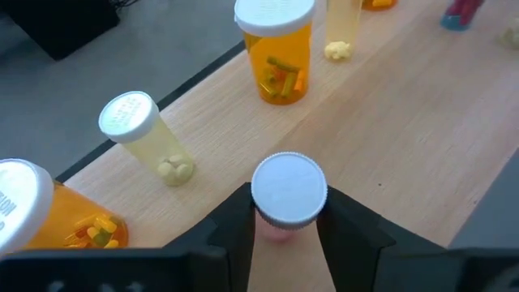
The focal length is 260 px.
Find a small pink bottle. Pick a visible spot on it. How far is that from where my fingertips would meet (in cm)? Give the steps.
Where the fingertips would meet: at (286, 194), depth ≈ 11.0 cm
Small pink bottle: at (289, 195), depth ≈ 8.9 cm
Ahead = object depth - fingertip depth = 8.9 - 11.0 = -2.1 cm
Right of the fingertips ≈ -0.1 cm
Down from the fingertips ≈ -0.3 cm
Distance = sqrt(ahead^2 + right^2 + down^2) = sqrt((-2.1)^2 + (-0.1)^2 + (-0.3)^2) = 2.1 cm
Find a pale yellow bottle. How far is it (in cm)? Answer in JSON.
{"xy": [146, 139], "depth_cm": 12.6}
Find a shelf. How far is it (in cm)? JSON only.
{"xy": [422, 122], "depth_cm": 16.6}
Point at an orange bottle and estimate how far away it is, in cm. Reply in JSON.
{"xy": [276, 45], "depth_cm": 14.4}
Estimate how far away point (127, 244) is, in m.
0.151
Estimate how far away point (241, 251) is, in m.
0.075
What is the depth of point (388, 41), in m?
0.208
